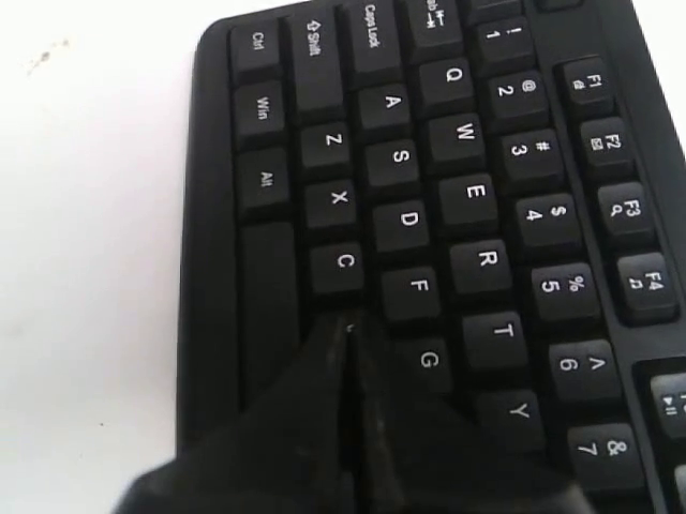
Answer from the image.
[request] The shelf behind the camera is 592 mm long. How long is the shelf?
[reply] The shelf is 592 mm long.
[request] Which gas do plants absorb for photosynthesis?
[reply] Carbon dioxide
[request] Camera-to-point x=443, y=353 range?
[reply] 0.135 metres
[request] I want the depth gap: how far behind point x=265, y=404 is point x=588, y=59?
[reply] 0.074 metres
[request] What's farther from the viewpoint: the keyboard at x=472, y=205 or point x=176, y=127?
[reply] point x=176, y=127
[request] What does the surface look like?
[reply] It is a plain white surface with a few small marks.
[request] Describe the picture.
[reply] A black computer keyboard with white lettering lies turned sideways on a white surface, with a blurry dark gripper at the bottom edge.
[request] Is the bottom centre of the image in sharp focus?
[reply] No, the dark shape at the bottom centre is blurry.
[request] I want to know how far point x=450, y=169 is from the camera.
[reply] 0.150 metres
